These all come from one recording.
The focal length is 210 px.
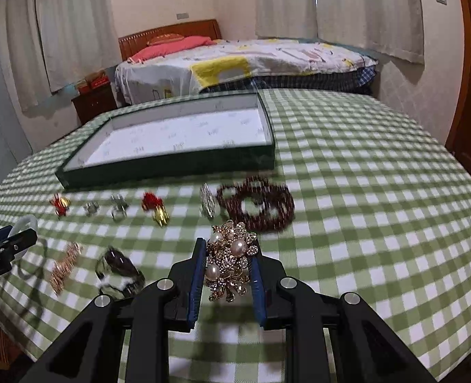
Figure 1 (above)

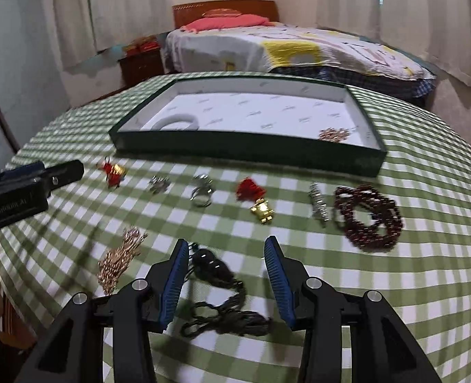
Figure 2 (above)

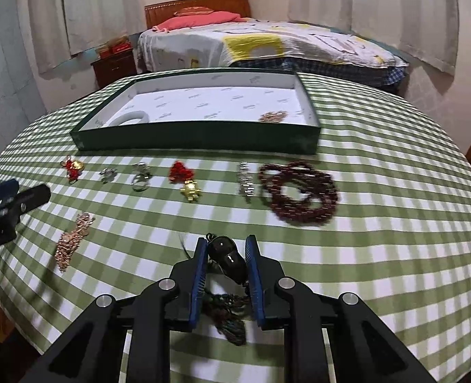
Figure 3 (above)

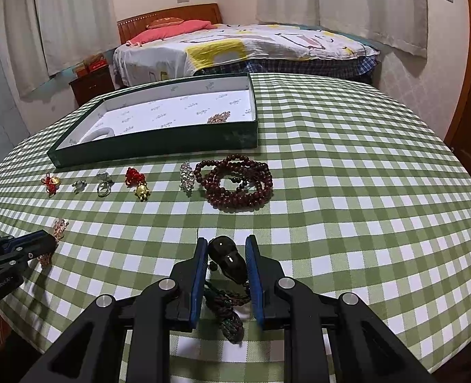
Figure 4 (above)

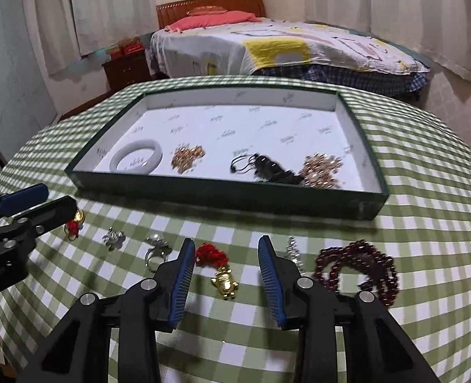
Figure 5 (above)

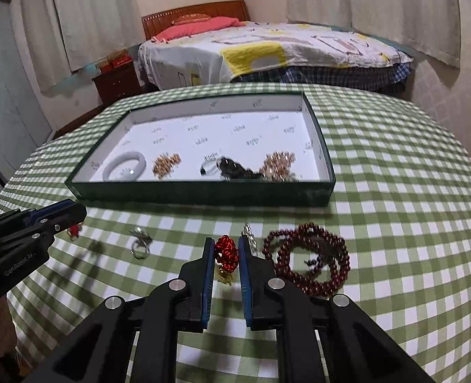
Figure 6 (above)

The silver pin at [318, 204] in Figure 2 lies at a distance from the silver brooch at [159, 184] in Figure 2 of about 152 mm.
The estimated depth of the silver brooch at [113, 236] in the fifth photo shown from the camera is 161 mm.
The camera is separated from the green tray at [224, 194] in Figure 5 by 164 mm.
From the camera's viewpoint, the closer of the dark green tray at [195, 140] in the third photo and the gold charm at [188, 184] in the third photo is the gold charm.
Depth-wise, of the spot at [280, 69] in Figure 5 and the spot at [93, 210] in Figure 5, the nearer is the spot at [93, 210] in Figure 5.
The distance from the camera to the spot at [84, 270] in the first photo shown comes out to 156 mm.
